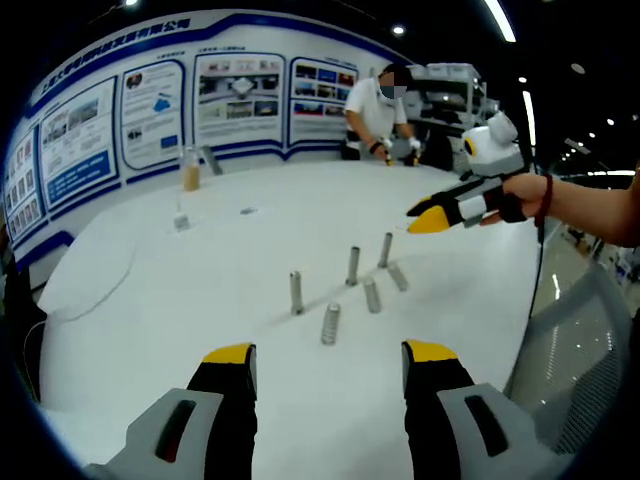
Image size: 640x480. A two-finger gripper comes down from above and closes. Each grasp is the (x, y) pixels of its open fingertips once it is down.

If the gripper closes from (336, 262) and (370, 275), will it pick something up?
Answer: Yes

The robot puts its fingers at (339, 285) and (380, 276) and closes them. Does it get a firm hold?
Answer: No

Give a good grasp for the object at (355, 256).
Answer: [[335, 270], [369, 265]]

